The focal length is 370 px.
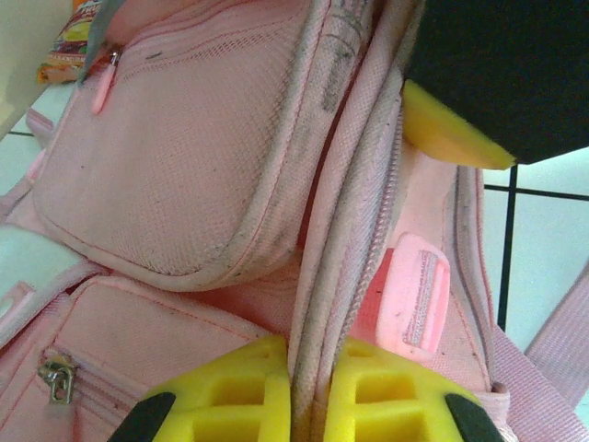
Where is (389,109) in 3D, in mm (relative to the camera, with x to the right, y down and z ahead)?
(20, -24, 75)

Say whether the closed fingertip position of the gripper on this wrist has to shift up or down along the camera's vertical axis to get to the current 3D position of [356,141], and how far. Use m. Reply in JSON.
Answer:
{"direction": "up", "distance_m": 0.051}

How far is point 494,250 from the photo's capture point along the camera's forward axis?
0.678 ft

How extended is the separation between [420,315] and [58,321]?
14.2 cm

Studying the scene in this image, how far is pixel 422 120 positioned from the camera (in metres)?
0.084

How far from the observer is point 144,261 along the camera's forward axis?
0.124 meters

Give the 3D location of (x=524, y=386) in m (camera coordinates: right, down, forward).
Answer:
(0.101, 0.071, 0.157)

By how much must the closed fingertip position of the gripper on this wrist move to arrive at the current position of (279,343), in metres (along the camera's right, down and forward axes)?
(-0.005, -0.006, -0.009)

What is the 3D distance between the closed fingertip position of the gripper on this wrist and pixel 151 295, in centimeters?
6.4

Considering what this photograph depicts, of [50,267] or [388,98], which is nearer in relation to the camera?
[388,98]

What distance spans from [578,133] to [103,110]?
0.659 feet

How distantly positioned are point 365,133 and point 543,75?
0.035m

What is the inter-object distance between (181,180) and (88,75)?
0.142 meters

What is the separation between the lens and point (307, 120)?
3.24 inches

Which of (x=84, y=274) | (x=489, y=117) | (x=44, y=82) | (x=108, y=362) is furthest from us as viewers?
(x=44, y=82)

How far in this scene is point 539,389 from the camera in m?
0.155

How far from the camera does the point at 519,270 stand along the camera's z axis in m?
0.198

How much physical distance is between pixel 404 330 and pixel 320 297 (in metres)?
0.037

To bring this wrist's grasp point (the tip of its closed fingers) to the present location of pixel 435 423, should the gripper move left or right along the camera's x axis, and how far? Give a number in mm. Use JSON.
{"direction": "right", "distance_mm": 21}

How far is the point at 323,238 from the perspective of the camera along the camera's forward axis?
0.072 metres

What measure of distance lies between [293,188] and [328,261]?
2.3 cm

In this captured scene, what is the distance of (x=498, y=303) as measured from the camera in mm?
192

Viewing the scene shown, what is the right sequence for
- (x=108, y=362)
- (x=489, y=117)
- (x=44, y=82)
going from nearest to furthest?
(x=489, y=117)
(x=108, y=362)
(x=44, y=82)

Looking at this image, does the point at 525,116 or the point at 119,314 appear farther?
the point at 119,314

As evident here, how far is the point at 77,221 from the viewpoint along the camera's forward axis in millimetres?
169

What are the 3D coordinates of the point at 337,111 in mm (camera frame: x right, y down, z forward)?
(10, -25, 82)

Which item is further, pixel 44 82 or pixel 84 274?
pixel 44 82
